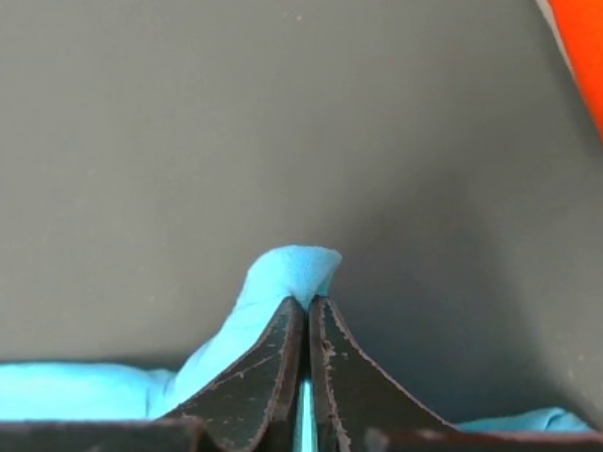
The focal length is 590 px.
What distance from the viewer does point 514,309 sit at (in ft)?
0.749

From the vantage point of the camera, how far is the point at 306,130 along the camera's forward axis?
276 millimetres

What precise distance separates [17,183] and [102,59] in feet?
0.383

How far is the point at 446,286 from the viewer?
0.243m

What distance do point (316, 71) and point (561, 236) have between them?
0.128 m

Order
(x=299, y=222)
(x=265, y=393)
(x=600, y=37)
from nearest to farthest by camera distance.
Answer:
(x=265, y=393) → (x=600, y=37) → (x=299, y=222)

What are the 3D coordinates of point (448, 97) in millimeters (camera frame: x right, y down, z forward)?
(59, -52, 237)

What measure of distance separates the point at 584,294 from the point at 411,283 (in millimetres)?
69

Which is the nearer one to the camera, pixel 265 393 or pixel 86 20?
pixel 265 393

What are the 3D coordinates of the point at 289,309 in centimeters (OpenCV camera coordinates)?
(-0.3, 1.8, 13.2)

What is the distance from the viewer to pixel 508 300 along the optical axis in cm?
22.9

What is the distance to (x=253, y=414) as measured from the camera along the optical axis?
3.09 inches

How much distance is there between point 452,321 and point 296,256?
0.347 ft

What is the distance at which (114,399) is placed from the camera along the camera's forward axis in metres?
0.341

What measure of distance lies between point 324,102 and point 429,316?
0.349ft

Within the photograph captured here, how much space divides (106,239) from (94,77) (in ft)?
0.316

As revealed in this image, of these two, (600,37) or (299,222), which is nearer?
(600,37)

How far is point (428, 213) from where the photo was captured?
0.245 meters

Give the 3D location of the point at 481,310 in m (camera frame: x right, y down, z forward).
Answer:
(0.073, 0.034, 0.236)

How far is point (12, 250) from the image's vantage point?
16.31 inches

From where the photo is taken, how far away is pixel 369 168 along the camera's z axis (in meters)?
0.259

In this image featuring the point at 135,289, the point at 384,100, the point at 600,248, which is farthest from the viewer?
the point at 135,289

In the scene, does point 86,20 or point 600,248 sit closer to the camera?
point 600,248
